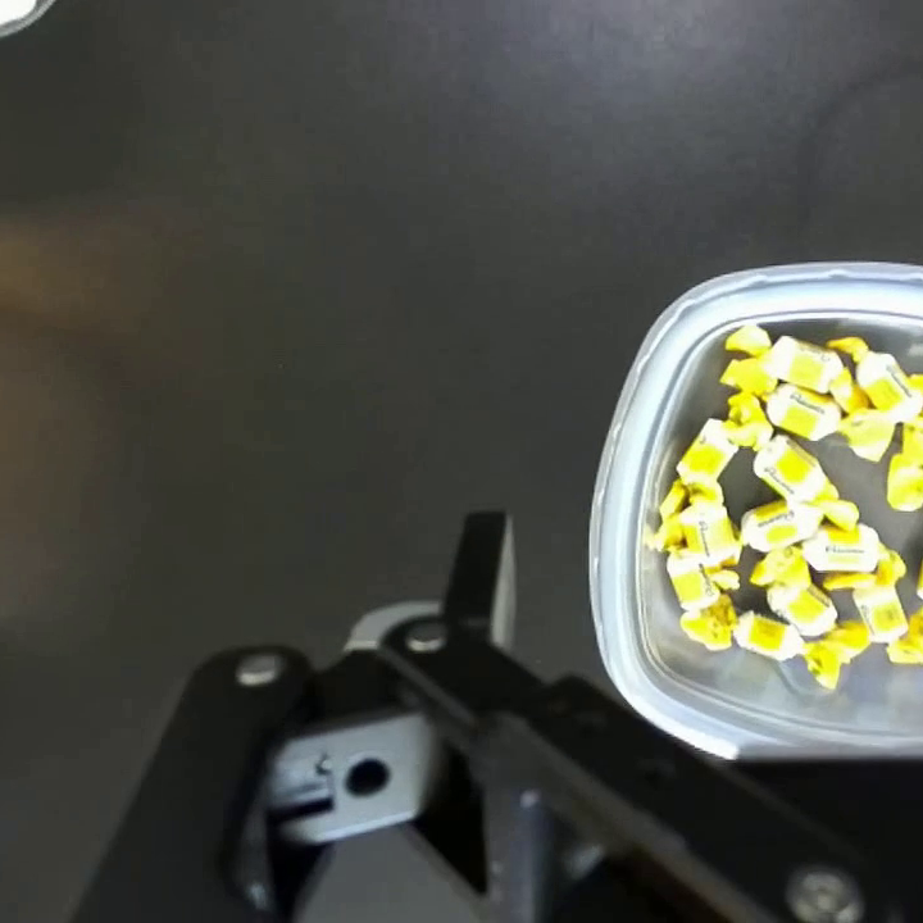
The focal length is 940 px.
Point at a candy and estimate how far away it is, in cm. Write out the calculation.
Location: (805, 414)
Edges: (767, 401), (838, 424)
Apparent span = √((838 - 767)² + (424 - 401)²) = 75 px
True span ≈ 2.6 cm
Distance = focal length × true span / apparent span = 940 × 2.6 / 75 = 32.6 cm
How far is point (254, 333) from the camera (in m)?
0.370
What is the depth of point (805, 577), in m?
0.341
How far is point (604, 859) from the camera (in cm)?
8.2
